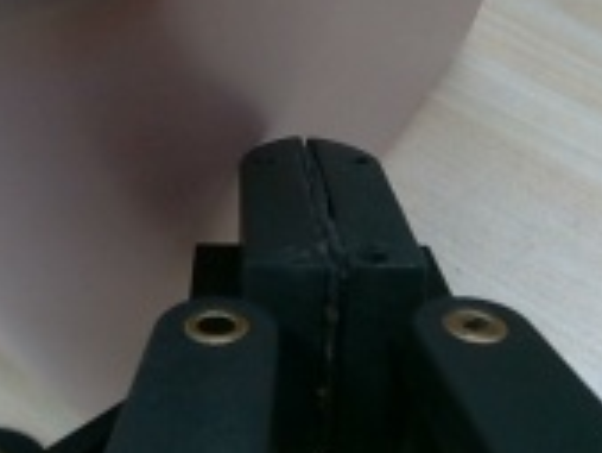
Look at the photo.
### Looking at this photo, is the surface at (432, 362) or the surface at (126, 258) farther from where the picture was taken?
The surface at (126, 258) is further away.

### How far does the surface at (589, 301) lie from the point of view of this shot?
I'd estimate 0.178 m.

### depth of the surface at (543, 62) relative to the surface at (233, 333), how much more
It's 0.140 m deeper.

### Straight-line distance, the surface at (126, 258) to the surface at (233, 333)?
Roughly 0.029 m in a straight line.

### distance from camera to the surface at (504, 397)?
It's roughly 0.064 m from the lens.

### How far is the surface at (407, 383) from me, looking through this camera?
That's 0.074 m.

